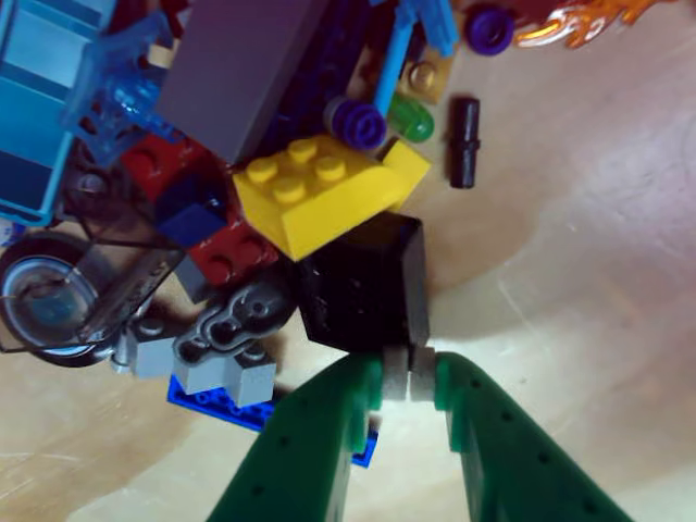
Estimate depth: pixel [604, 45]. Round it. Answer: 9 cm
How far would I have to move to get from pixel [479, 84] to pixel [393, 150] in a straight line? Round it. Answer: 3 cm
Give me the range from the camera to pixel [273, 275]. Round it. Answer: 11 cm
